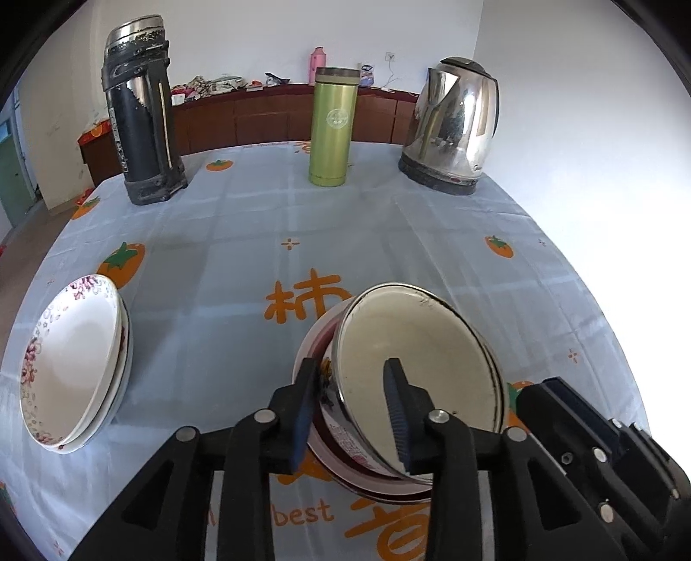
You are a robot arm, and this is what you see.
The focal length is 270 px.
From this vantage point, how far off is the spot at 293,308? 23.5 cm
Where along the depth axis is the steel kettle at 454,125, counting from the camera? 34.8 cm
how much farther is the wooden sideboard at 277,112 compared to the green flask at 333,130 125.6 cm
